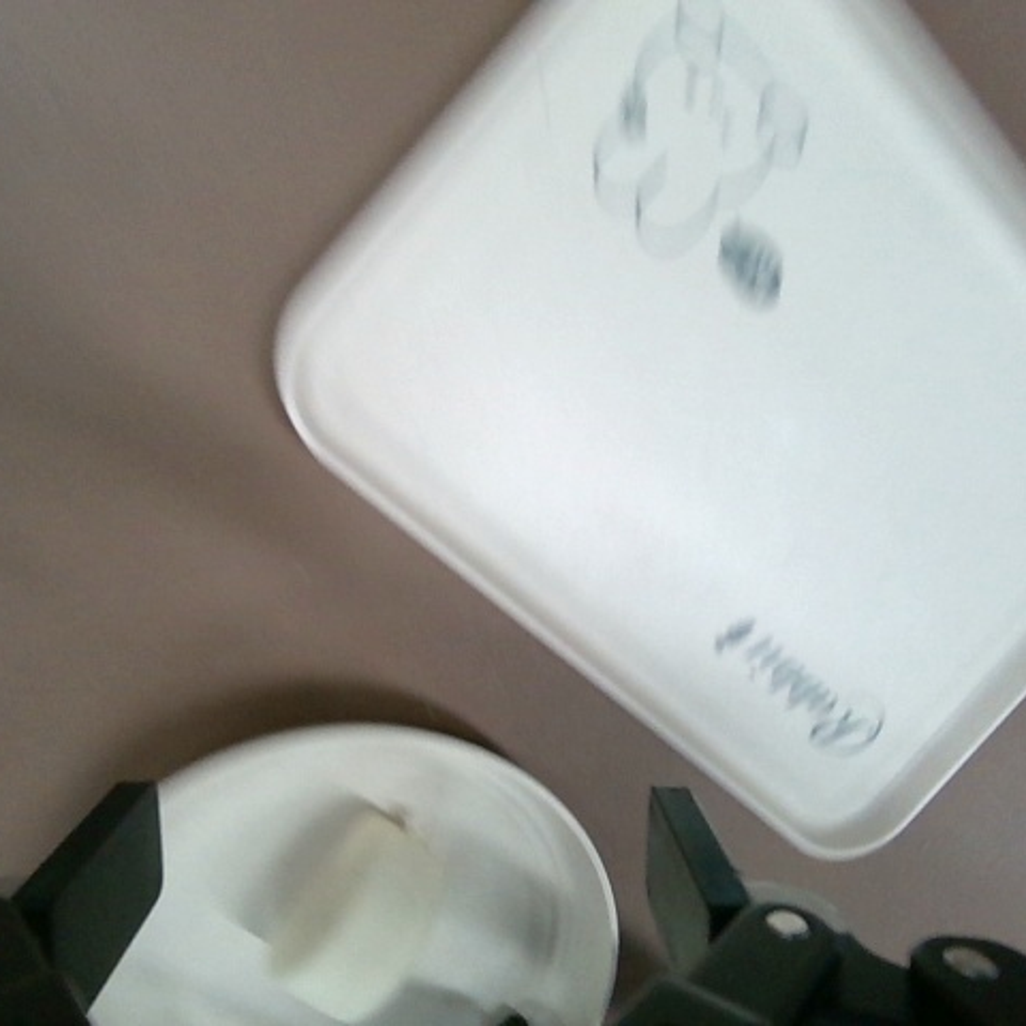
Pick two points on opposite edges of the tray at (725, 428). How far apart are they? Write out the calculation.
Actual size ≈ 22.6 cm
Opposite edges: (541, 638), (984, 117)
Size in the image = √((984 − 541)² + (638 − 117)²) = 684 px
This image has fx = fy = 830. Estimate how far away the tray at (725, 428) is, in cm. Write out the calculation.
Distance from the camera = focal length × actual size ÷ size in the image = 830 × 22.6 ÷ 684 = 27.4 cm
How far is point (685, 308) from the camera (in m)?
0.26
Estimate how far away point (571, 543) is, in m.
0.27
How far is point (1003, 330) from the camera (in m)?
0.29
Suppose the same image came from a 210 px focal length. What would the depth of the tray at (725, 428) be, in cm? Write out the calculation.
Distance from the camera = focal length × actual size ÷ size in the image = 210 × 22.6 ÷ 684 = 6.9 cm
